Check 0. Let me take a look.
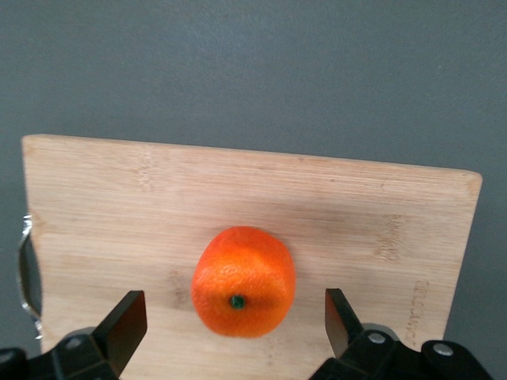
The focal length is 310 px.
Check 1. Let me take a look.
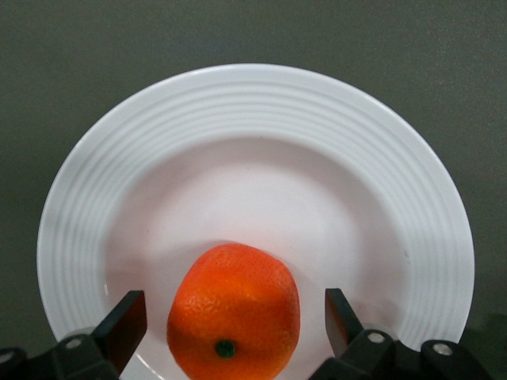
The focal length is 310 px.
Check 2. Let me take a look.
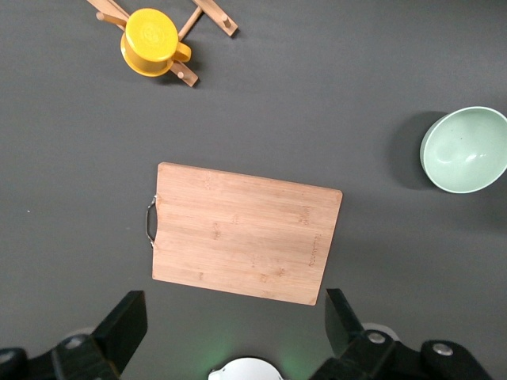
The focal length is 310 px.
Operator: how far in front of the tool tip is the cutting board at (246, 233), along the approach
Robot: 15.9 inches
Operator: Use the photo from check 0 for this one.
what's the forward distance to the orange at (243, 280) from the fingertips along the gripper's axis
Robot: 0.6 inches
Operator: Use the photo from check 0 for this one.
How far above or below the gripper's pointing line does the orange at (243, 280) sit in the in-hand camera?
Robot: 0.4 inches up
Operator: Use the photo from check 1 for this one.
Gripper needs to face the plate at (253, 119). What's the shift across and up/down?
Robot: 0.4 inches to the right / 3.8 inches up
